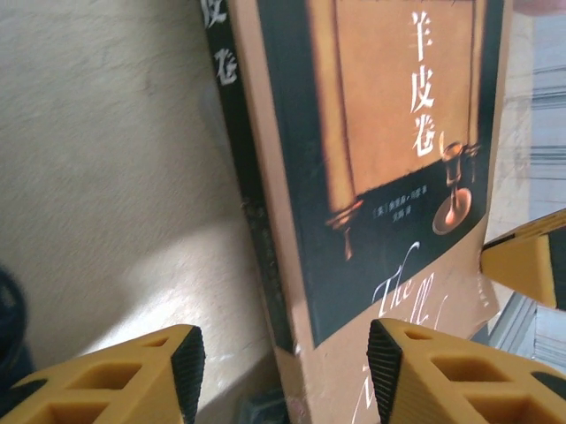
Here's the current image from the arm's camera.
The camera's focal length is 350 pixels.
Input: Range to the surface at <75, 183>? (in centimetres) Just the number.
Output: 9.1
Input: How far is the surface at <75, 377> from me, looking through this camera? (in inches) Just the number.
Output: 2.6
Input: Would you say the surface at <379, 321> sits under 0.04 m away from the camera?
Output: No.
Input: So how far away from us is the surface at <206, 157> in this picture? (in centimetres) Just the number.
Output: 11.5
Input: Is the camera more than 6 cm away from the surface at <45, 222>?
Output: Yes.
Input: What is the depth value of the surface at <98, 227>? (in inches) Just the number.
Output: 3.8
